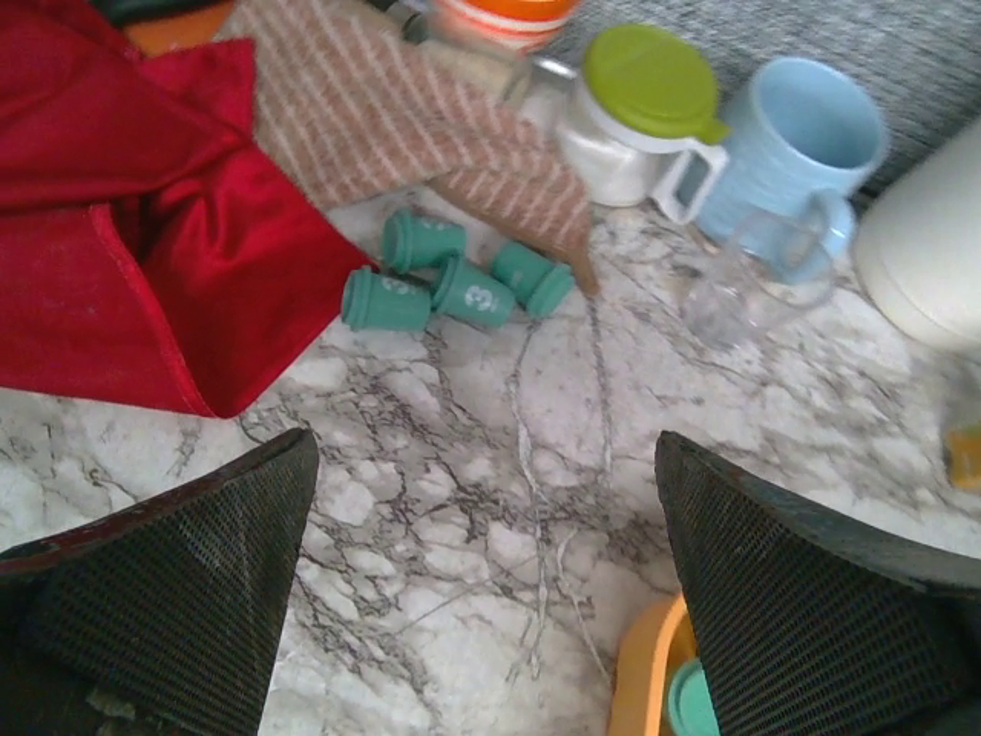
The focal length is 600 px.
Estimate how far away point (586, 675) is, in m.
0.292
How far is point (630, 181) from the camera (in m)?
0.393
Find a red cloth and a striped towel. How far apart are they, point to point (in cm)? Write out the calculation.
Red cloth: pixel (172, 272), depth ≈ 31.4 cm
Striped towel: pixel (362, 118), depth ≈ 33.7 cm
Difference across the image ≈ 13.1 cm
Depth difference = 33.7 − 31.4 = 2.3 cm
Straight-line distance = √(difference across the image² + depth difference²) = √(13.1² + 2.3²) = 13.3 cm
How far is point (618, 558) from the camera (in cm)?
31.8
